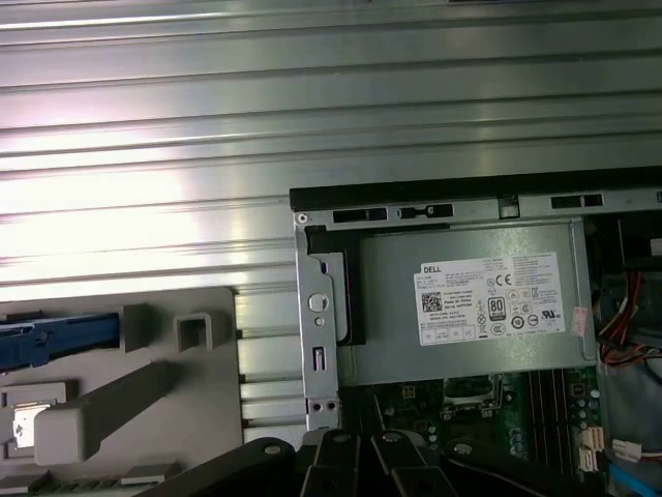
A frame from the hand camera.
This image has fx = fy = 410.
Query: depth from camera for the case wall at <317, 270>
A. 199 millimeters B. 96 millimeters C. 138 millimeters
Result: A
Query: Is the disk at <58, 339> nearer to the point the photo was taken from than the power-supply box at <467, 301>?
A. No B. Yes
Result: A
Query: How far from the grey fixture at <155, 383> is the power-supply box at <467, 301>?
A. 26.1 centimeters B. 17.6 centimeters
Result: A
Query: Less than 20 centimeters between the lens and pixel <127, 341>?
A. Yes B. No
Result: B
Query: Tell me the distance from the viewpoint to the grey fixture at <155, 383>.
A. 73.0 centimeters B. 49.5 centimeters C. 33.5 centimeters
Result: C
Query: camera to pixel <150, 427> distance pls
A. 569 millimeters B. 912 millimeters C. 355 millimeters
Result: C
